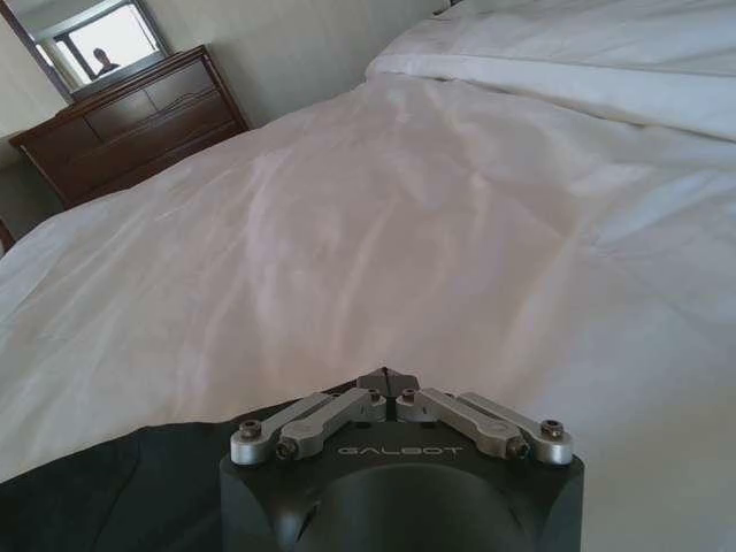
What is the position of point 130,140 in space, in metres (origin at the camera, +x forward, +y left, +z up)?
(2.498, 1.300, 0.771)

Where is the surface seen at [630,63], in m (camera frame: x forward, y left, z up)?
(0.415, -0.248, 0.200)

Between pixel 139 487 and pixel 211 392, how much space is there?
78 mm

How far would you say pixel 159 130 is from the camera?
2.509 metres

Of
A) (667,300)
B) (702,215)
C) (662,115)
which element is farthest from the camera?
(662,115)

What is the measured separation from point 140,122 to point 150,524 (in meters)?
2.661

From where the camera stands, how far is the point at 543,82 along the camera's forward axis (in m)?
0.538

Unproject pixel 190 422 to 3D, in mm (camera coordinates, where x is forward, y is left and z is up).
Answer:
(321, 124, -103)

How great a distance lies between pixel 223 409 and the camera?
325mm

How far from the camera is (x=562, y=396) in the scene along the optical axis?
227 mm

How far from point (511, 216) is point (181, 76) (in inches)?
99.98

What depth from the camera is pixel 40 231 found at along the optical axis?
1132 mm

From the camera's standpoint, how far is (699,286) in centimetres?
24.3

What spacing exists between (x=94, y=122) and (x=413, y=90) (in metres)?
2.274

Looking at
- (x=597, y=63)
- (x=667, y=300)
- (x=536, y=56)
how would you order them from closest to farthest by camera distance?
(x=667, y=300) → (x=597, y=63) → (x=536, y=56)

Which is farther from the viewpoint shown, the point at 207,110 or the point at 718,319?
the point at 207,110

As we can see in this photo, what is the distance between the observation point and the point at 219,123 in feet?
8.416

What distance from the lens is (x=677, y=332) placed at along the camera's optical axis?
228 mm

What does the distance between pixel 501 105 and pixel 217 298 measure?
1.383 ft

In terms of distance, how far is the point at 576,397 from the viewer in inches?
8.80

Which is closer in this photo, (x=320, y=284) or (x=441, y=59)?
(x=320, y=284)

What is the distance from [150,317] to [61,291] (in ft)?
0.927

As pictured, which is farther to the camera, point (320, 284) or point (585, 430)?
point (320, 284)
